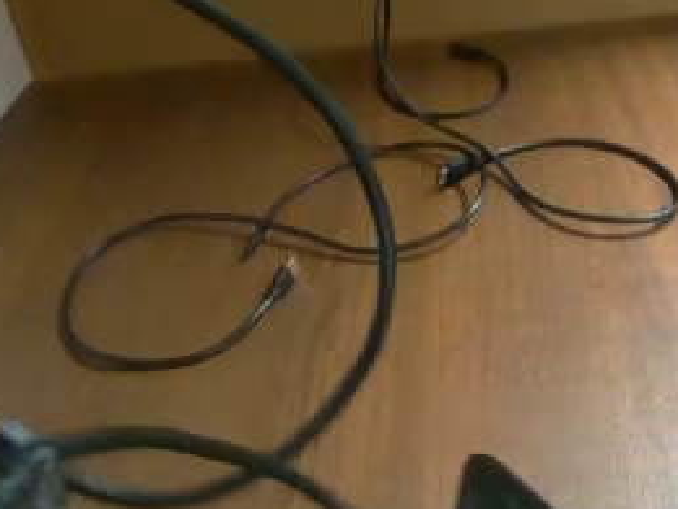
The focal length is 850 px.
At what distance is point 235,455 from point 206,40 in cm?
59.3

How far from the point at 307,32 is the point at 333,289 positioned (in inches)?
16.82

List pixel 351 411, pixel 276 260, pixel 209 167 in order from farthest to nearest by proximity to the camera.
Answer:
pixel 209 167 → pixel 276 260 → pixel 351 411

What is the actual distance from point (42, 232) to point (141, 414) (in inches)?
10.40

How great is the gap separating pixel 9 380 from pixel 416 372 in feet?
0.952

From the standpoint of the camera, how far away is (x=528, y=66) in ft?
2.795

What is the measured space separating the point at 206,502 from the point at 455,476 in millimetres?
144

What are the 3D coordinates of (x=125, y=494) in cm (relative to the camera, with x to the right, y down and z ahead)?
(-12.8, 14.2, 50.4)

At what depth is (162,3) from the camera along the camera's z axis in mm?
942

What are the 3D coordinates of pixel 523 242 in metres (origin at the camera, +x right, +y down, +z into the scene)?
(0.135, -0.010, 0.637)

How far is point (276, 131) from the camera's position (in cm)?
82.3

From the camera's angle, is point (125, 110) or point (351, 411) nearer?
point (351, 411)

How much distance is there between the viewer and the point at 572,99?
2.587 feet

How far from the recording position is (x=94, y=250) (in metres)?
0.705

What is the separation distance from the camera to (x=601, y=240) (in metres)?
0.628

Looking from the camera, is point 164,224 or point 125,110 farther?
point 125,110

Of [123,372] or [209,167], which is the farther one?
[209,167]

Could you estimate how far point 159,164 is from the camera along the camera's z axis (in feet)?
2.646

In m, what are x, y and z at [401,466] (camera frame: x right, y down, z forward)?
(0.034, 0.121, 0.498)

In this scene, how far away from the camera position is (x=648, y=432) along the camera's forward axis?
494mm

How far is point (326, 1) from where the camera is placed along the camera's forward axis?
925 mm

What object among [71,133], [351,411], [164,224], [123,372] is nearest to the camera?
[351,411]

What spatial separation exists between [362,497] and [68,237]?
0.383 meters
